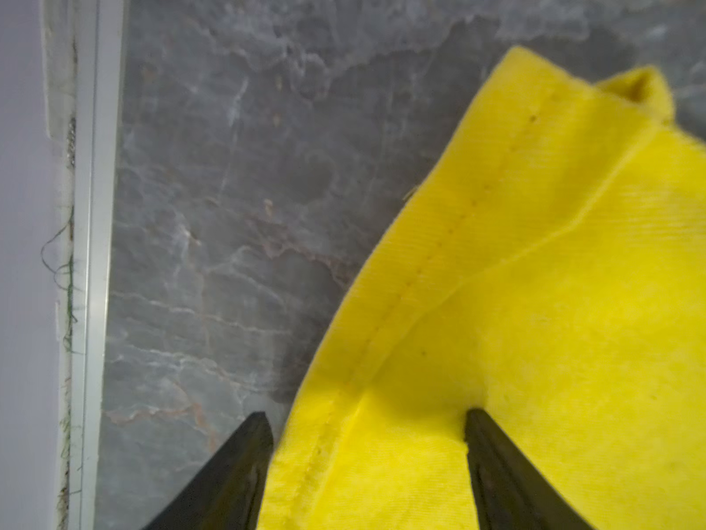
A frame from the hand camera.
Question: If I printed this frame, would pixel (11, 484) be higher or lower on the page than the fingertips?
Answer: Lower

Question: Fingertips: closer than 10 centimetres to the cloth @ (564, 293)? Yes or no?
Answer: Yes

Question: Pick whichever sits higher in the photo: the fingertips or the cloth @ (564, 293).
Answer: The cloth @ (564, 293)

